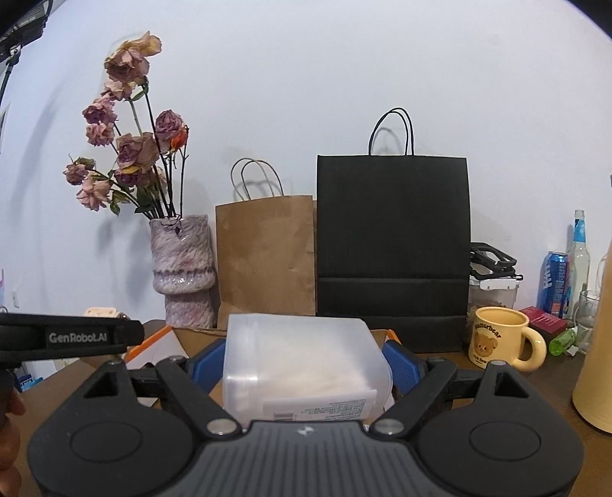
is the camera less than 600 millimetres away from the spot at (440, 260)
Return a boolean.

true

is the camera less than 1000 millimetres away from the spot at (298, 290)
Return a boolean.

true

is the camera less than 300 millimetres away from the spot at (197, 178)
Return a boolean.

false

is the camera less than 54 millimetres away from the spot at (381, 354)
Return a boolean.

false

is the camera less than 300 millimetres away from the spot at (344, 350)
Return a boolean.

true

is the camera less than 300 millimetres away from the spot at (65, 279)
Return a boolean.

false

